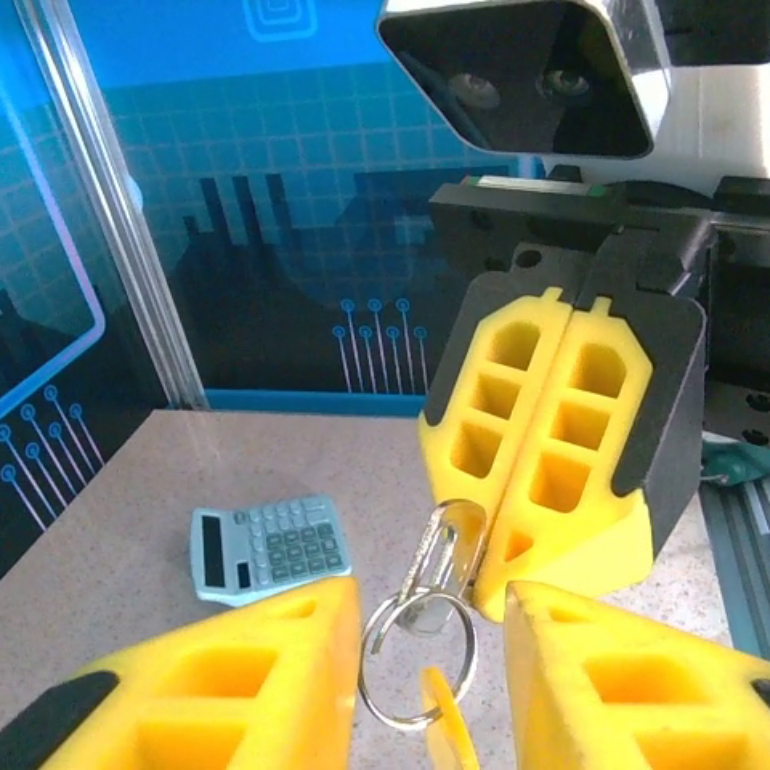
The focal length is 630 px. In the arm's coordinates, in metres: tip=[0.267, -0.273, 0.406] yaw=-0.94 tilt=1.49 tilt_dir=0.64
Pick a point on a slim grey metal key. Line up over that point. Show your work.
Slim grey metal key: at (449, 543)
Where the gripper would land: below the picture
Gap right in the picture ≈ 0.003 m
Gap up in the picture ≈ 0.020 m
Picture right, in the arm's axes = (cos(yaw), sin(yaw)) = (cos(-0.94), sin(-0.94)) = (0.590, -0.808)
Picture up, in the arm's axes = (-sin(yaw), cos(yaw)) = (0.808, 0.590)
Move = gap right × picture right + gap up × picture up = 0.003 × (0.590, -0.808) + 0.020 × (0.808, 0.590) = (0.018, 0.009) m
New position = tip + move = (0.267, -0.273) + (0.018, 0.009) = (0.285, -0.264) m
Distance to move = √(0.018² + 0.009²) = 0.02012 m
Lined up before the move (within 0.02 m)? 0.02012 ≥ 0.02, so no
